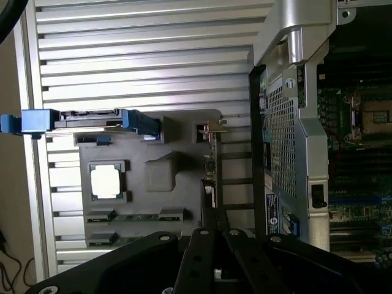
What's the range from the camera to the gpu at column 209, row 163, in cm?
About 29.7 cm.

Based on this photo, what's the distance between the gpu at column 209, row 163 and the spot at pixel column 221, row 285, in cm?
About 22.2 cm.

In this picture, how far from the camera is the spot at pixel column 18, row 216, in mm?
About 1319 mm.

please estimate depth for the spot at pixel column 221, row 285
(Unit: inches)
About 3.0 in.

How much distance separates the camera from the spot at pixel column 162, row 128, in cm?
About 32.7 cm.

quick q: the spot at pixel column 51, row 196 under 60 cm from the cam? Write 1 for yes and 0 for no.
1

